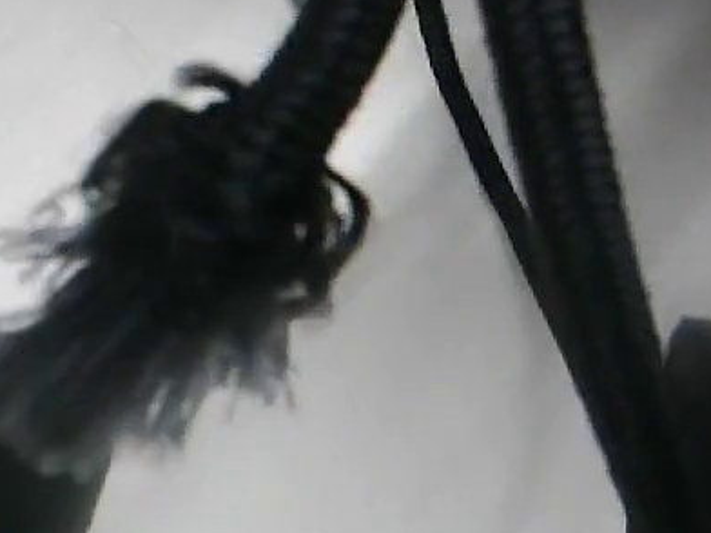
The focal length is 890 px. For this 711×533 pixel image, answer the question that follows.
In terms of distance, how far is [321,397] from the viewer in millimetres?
247

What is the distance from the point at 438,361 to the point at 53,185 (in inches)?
4.58

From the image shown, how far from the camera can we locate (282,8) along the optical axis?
0.786 feet

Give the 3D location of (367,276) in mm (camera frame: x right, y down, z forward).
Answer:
(3, 3, 243)

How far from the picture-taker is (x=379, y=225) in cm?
24.2

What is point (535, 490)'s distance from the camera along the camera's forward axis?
0.793ft

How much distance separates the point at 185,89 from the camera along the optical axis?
24.5 centimetres

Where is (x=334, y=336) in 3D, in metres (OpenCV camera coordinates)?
(-0.006, 0.019, 0.245)

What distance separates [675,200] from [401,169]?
0.073 metres

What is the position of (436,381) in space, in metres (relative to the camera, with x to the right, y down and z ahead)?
(0.022, 0.031, 0.243)

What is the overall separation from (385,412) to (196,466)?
5.4cm

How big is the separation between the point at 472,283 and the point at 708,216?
0.064m

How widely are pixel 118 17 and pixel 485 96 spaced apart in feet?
0.339

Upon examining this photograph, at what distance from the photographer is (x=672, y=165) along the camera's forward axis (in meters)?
0.231

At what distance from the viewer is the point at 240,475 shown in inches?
9.88

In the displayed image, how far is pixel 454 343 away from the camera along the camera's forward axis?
0.242 m

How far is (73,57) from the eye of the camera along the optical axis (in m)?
0.248

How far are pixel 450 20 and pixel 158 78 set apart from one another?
82mm
